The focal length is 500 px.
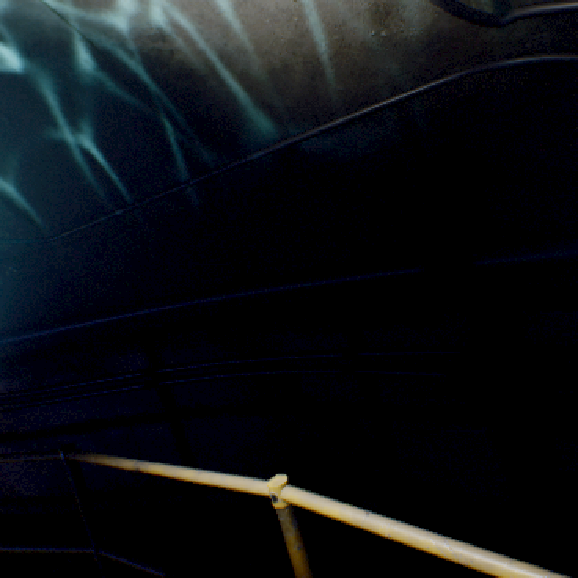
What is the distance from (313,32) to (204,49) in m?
0.62

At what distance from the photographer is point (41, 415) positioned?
452cm

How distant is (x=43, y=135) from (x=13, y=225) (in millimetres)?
920

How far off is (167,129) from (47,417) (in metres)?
2.79

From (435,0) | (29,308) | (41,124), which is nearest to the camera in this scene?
(435,0)

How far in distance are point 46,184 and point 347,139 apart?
2.28m

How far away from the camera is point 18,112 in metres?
3.24

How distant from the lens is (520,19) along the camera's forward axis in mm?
1711

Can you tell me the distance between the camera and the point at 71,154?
3406 mm

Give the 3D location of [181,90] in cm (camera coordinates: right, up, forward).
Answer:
(-59, 113, 282)

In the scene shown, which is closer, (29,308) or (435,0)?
(435,0)

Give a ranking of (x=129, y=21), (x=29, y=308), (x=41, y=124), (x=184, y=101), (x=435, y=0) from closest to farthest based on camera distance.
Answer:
1. (x=435, y=0)
2. (x=129, y=21)
3. (x=184, y=101)
4. (x=41, y=124)
5. (x=29, y=308)

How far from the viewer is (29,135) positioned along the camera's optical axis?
3368 millimetres

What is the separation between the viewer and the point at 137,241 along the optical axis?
3.67 metres

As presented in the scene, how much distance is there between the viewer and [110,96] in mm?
3020

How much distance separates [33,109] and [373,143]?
7.10ft

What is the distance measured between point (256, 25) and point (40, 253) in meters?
2.62

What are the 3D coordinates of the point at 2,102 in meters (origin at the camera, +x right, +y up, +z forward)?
(-1.75, 1.16, 3.20)

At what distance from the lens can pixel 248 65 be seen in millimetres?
2503

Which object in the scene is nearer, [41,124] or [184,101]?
[184,101]

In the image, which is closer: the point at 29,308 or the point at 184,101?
the point at 184,101

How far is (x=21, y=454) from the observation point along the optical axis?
267 cm

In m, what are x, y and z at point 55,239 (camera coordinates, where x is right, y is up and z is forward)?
(-1.70, 0.38, 3.85)
